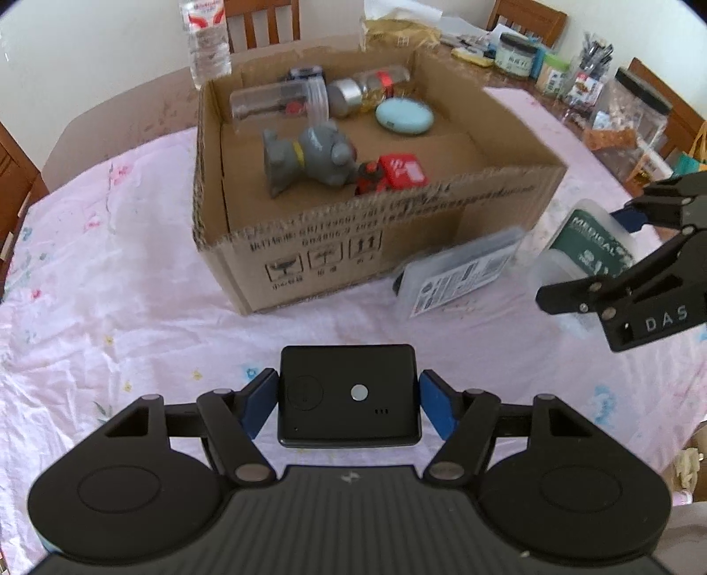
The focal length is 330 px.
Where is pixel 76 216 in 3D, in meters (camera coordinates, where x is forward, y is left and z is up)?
(0.263, 0.304, 0.090)

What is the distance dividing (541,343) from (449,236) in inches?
4.06

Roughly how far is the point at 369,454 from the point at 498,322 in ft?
0.414

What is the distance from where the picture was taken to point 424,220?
0.189m

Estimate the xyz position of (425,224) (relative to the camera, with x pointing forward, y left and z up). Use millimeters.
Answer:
(193, -46, 44)

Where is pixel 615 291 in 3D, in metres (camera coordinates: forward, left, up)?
(0.114, -0.121, 0.003)

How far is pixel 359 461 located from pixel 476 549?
147 mm

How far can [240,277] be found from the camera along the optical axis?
0.173 metres

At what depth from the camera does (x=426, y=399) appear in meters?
0.137

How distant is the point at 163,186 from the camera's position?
0.277m

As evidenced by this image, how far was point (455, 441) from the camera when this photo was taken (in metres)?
0.070

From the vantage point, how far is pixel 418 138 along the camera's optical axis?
289mm

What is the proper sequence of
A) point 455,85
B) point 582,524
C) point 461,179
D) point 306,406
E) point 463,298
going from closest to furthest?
point 582,524
point 306,406
point 461,179
point 463,298
point 455,85

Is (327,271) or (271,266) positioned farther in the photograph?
(327,271)

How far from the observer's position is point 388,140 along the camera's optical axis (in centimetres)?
29.3

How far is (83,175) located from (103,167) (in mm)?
34

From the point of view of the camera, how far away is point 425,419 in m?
0.184

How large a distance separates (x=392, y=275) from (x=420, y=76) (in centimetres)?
27.7

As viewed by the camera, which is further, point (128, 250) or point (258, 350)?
point (128, 250)

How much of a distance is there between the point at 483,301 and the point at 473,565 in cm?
20.9

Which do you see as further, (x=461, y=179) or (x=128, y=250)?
(x=128, y=250)

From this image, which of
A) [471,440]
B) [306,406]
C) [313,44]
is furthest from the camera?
[313,44]

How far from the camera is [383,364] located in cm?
15.3
